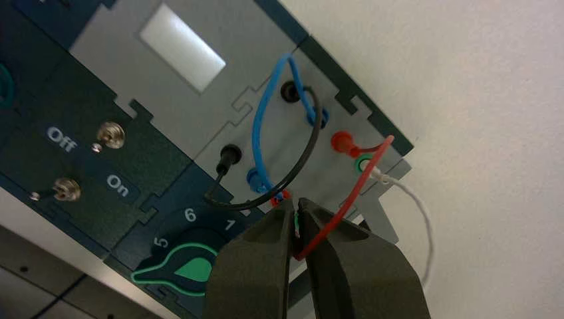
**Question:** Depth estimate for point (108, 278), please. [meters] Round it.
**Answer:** 0.32 m.

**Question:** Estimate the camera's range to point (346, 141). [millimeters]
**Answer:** 174 mm.

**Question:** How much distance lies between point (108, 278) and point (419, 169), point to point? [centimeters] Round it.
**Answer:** 36 cm.

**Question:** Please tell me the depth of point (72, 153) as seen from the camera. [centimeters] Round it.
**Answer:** 19 cm.

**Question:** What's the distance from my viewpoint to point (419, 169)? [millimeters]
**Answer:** 279 mm.

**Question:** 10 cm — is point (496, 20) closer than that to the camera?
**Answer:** No.

